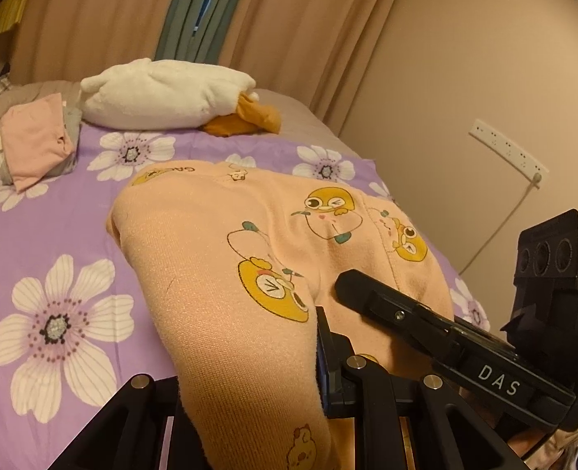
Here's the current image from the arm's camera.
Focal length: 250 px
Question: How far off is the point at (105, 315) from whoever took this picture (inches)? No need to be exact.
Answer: 10 in

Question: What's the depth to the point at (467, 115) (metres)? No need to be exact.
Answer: 0.86 m

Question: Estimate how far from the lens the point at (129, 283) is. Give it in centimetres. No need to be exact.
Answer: 29 cm

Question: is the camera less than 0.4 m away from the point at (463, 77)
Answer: No

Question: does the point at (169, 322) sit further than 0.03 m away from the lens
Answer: Yes

